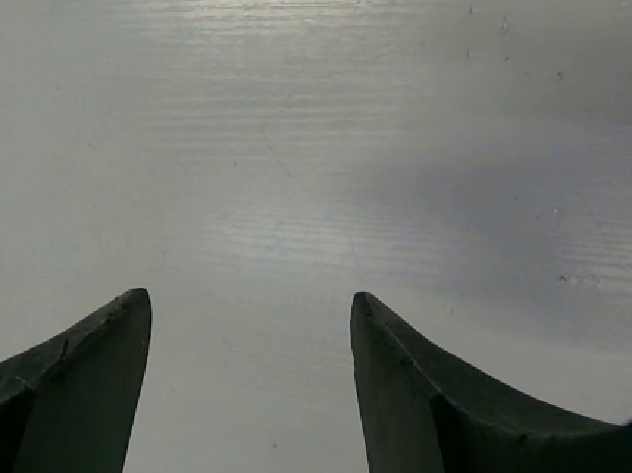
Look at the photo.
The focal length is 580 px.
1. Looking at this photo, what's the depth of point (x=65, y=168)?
The camera sees point (x=65, y=168) at a depth of 10.3 inches.
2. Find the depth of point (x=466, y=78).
The z-distance from the camera to point (x=466, y=78) is 7.5 inches.
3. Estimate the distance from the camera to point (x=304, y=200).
The depth at point (x=304, y=200) is 9.0 inches.
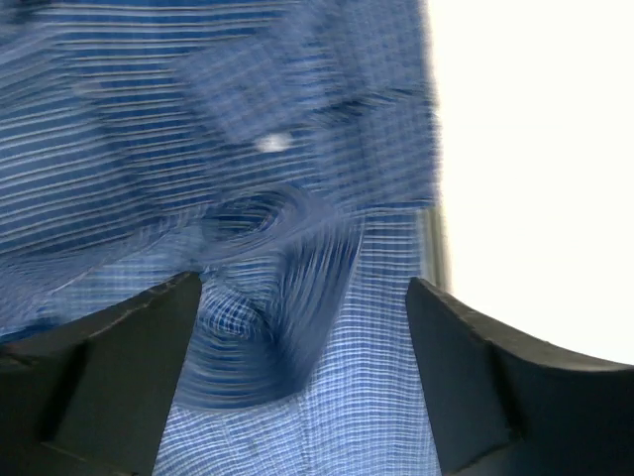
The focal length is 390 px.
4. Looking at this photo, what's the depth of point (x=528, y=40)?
The camera sees point (x=528, y=40) at a depth of 10.5 inches.
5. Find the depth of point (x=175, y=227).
The z-distance from the camera to point (x=175, y=227) is 9.1 inches.
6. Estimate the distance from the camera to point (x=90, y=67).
The depth at point (x=90, y=67) is 7.5 inches.
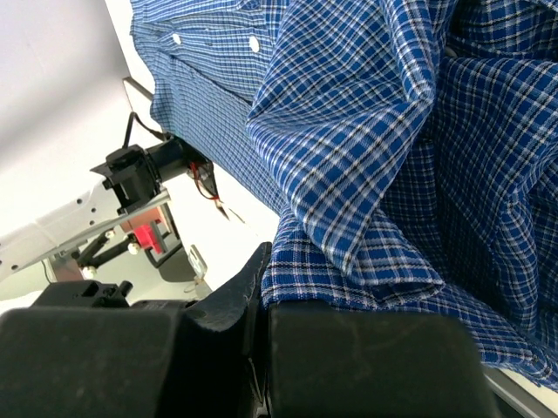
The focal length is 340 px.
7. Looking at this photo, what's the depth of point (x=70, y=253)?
The camera sees point (x=70, y=253) at a depth of 42.5 inches.
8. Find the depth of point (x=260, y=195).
The z-distance from the camera to point (x=260, y=195) is 14.5 inches.
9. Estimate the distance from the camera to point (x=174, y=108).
The depth at point (x=174, y=108) is 20.8 inches.
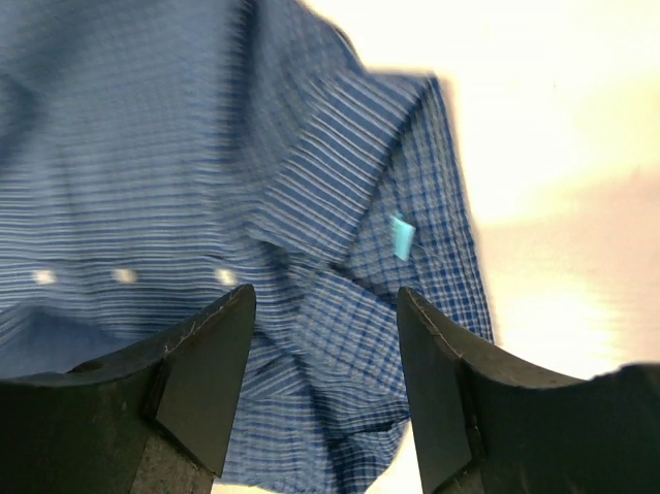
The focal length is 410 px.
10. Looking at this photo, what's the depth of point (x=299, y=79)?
The camera sees point (x=299, y=79) at a depth of 9.0 inches.
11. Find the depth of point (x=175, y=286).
The z-distance from the camera to point (x=175, y=286) is 11.5 inches.
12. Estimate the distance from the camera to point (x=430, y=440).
The depth at point (x=430, y=440) is 3.7 inches.
